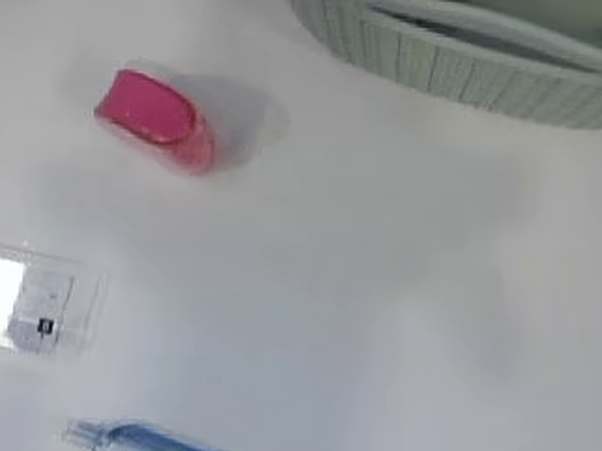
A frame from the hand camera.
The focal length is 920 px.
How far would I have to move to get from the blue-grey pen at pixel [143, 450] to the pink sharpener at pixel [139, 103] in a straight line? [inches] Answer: 4.4 inches
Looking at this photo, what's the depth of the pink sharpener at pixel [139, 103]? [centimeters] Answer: 28.9 centimeters
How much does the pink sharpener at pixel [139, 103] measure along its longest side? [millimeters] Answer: 39 millimeters
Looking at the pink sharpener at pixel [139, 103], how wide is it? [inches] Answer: 0.7 inches
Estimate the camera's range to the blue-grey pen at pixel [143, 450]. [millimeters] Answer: 304 millimeters
